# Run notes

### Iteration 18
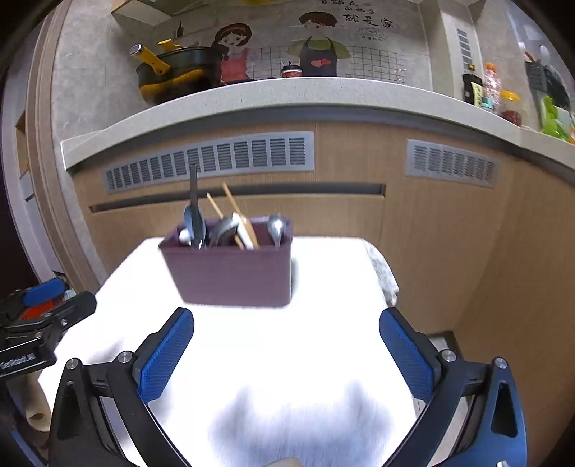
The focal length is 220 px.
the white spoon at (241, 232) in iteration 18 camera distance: 31.6 cm

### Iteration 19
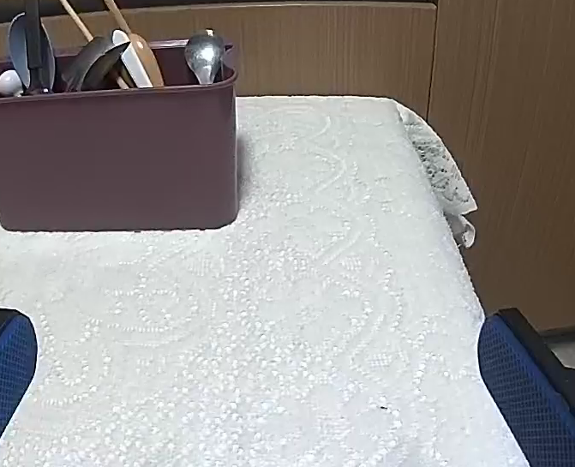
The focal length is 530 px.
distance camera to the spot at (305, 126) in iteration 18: 38.1 cm
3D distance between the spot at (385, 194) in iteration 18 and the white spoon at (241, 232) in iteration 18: 31.0 cm
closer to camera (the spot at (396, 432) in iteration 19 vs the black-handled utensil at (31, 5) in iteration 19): the spot at (396, 432) in iteration 19
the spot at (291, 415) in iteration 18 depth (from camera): 17.6 cm
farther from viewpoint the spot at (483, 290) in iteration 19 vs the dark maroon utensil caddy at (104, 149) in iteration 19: the spot at (483, 290) in iteration 19
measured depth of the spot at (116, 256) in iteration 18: 61.4 cm
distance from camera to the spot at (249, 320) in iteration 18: 29.7 cm
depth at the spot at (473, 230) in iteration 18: 43.1 cm
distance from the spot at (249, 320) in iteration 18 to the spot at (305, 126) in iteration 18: 35.5 cm
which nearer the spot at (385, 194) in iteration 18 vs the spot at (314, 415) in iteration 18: the spot at (314, 415) in iteration 18
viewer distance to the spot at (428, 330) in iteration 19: 28.6 cm
